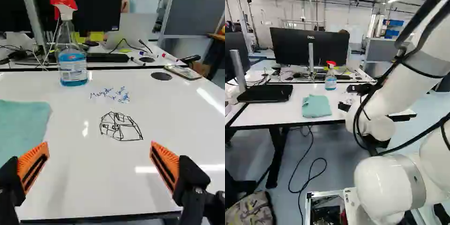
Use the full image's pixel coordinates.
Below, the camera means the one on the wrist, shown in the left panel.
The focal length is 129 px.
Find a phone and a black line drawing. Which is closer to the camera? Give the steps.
Phone: at (183, 72), depth ≈ 59.5 cm
Black line drawing: at (120, 127), depth ≈ 33.8 cm
Depths: 33.8 < 59.5
Closer: black line drawing
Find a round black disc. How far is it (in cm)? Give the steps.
Location: (161, 76)
Edges: (151, 76), (171, 76)
Span in pixels = 171 − 151 = 20 px
True span ≈ 9.1 cm
Depth = focal length × true span / span in pixels = 129 × 9.1 / 20 = 58.7 cm
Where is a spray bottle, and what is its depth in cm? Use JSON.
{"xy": [72, 63], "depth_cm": 46.1}
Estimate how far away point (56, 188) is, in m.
0.22
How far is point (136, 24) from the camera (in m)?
0.82
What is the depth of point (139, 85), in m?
0.52
